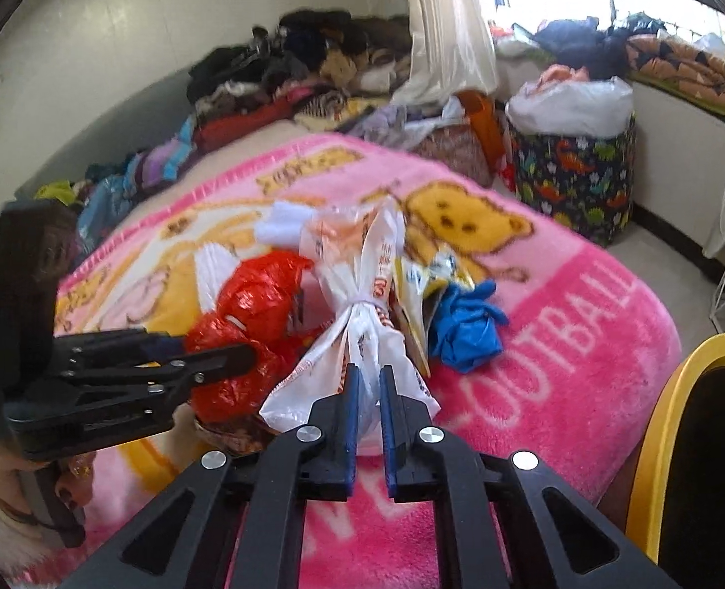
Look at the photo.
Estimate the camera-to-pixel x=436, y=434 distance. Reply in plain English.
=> It's about 0.078m away.
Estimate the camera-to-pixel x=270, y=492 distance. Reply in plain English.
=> It's about 0.056m away.
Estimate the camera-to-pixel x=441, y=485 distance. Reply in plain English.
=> It's about 0.063m away.
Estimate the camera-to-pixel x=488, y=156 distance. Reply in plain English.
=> It's about 1.356m away.
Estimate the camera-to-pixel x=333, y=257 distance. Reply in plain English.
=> It's about 0.203m away.
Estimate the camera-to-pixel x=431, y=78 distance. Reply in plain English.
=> It's about 1.298m away.
